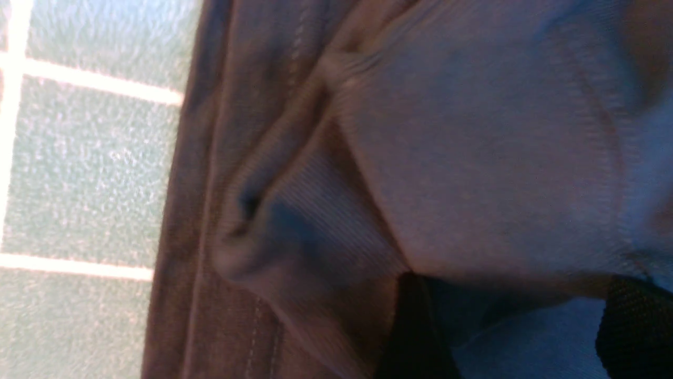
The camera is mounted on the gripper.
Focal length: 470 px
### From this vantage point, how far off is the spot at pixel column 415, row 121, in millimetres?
about 102 mm

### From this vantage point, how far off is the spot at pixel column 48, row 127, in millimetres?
about 93 mm

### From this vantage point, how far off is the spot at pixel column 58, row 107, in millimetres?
about 92 mm

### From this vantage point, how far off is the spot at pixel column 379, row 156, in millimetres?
about 102 mm

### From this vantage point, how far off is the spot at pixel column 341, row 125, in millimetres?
about 99 mm

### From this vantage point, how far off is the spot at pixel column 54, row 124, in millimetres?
about 93 mm

